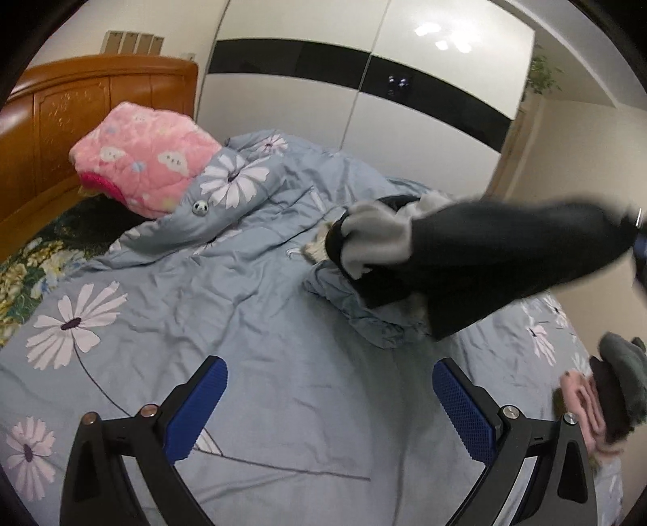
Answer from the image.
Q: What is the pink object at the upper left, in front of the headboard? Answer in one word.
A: Pillow
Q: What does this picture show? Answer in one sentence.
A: It shows a bedroom seen from a gripper-mounted camera, with an unmade bed, a dark piece of cloth over it and a large wardrobe behind.
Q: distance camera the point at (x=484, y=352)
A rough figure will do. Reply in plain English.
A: Relative to the camera, the point at (x=484, y=352) sits at a depth of 426 millimetres.
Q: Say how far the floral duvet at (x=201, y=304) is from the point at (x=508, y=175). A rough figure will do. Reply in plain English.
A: The direct distance between the floral duvet at (x=201, y=304) and the point at (x=508, y=175) works out to 3549 millimetres.
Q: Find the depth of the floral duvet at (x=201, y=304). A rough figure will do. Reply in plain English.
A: The floral duvet at (x=201, y=304) sits 348 millimetres from the camera.
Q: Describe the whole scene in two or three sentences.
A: A bed with a carved wooden headboard is covered by a rumpled grey-blue duvet printed with large daisies, with a pink pillow near the headboard. A blurry dark garment or cloth is held up over the bed on the right, and a few folded fabrics sit near the bed's right edge. Behind the bed is a glossy white wardrobe with a black band, and two black gripper fingers with blue pads reach in from the bottom.
